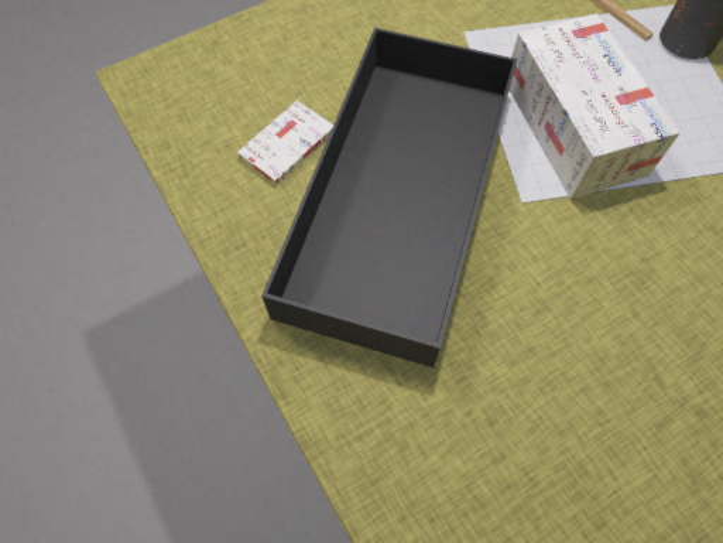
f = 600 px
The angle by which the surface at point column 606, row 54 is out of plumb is 90 deg.
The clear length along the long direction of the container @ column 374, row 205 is 0.336 meters.
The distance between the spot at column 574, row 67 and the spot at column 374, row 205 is 0.250 meters.
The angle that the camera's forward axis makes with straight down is 26 deg.
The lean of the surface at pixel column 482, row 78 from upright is 0 deg.
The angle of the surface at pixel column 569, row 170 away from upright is 0 deg.
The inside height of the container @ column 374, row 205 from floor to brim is 0.053 meters.
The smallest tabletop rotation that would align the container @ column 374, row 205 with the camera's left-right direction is 73 deg.
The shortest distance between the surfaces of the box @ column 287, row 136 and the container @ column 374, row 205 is 0.012 meters.
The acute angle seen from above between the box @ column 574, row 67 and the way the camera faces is 17 deg.
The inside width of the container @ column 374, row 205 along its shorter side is 0.155 meters.
